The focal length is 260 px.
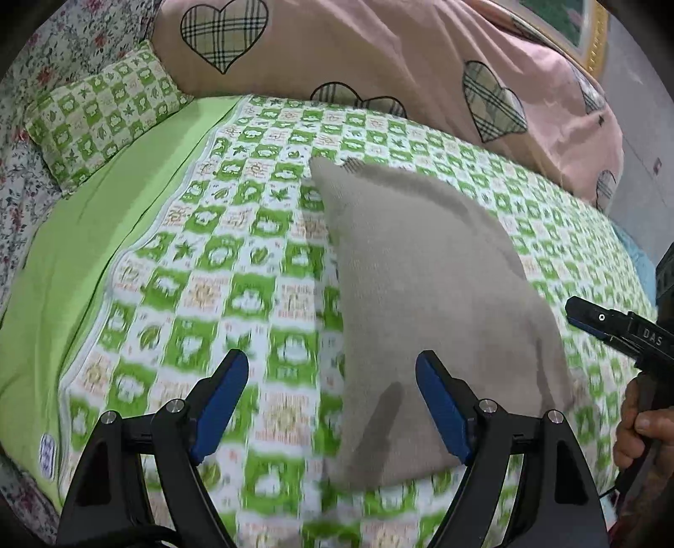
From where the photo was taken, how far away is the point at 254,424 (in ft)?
0.50

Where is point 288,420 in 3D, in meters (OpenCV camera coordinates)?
(-0.029, 0.093, 0.157)

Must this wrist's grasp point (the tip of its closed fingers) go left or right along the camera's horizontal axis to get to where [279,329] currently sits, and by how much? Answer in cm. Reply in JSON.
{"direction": "left", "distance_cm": 4.1}

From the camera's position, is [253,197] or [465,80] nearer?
[253,197]

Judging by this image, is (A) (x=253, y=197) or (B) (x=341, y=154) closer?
(A) (x=253, y=197)

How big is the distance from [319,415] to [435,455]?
8.3 cm

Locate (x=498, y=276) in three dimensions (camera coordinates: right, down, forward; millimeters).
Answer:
(155, -7, 206)

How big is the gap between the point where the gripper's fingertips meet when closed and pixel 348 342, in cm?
3.0

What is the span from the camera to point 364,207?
0.21 metres

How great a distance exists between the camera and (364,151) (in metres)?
0.37

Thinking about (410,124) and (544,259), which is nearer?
(544,259)

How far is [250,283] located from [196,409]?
0.16 m

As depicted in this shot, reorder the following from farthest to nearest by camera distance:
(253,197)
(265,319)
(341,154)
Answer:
(341,154)
(253,197)
(265,319)

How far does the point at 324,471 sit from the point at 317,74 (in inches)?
23.35

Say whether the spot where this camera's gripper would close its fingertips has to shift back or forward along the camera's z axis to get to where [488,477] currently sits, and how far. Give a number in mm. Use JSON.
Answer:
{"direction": "back", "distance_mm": 87}

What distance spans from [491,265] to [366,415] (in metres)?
0.18

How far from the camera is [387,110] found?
44.6cm

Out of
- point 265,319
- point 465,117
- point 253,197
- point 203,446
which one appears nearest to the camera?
point 203,446

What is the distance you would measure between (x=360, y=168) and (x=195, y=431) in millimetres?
308

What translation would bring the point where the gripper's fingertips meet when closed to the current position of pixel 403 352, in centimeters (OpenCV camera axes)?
(4.2, 0.6, 1.5)

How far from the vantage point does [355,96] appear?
1.402 feet

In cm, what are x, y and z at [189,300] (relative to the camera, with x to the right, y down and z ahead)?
(-12.2, 1.4, 19.8)

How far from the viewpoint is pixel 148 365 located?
0.16 m

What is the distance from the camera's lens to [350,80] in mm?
400

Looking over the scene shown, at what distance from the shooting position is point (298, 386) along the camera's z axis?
17.4cm

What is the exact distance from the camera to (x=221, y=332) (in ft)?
0.62

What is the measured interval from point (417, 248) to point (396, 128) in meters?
0.36
